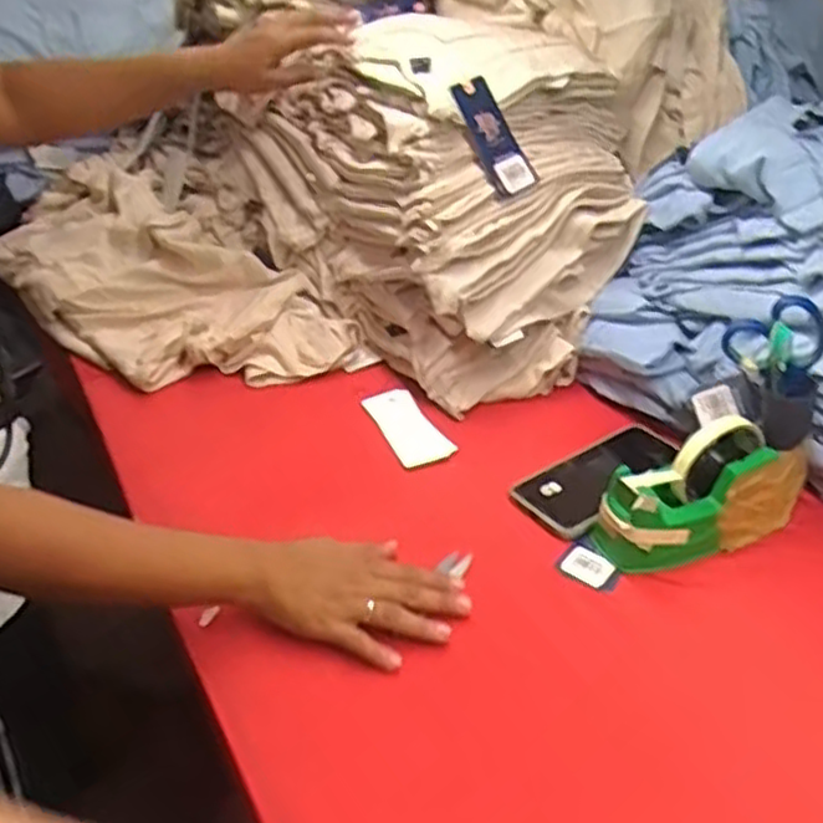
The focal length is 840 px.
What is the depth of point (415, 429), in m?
0.837
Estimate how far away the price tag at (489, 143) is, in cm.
83.8
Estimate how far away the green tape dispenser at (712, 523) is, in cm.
68.5
